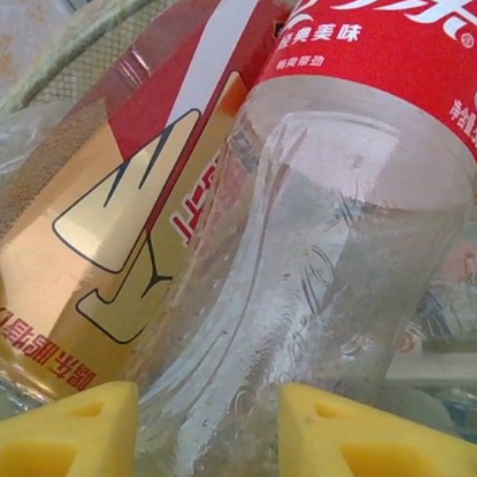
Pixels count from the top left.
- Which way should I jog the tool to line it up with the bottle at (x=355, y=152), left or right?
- right
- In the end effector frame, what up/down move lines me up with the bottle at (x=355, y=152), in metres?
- 0.036 metres up
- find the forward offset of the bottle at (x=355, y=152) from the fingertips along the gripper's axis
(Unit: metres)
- approx. 0.033 metres
